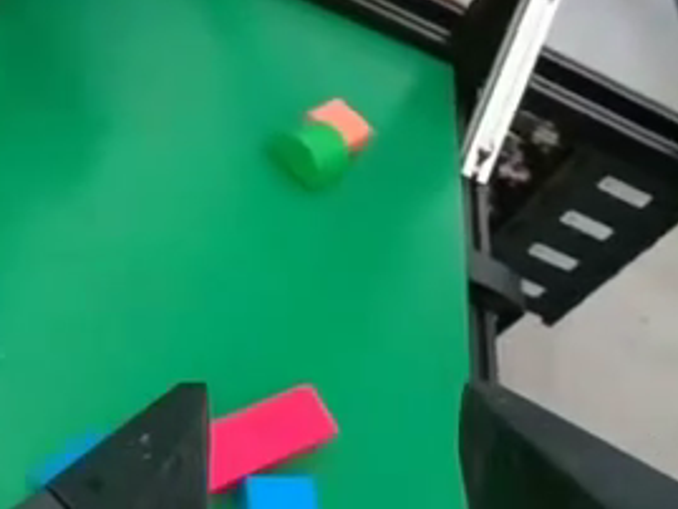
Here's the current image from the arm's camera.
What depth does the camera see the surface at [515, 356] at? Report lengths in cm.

roughly 175.9 cm

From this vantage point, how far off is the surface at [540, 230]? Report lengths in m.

roughly 0.720 m

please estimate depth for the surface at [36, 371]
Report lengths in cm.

roughly 32.5 cm

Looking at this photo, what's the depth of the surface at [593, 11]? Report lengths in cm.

roughly 321.0 cm

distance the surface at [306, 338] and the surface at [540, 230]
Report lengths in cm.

roughly 37.2 cm

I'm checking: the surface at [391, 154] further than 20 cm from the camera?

yes

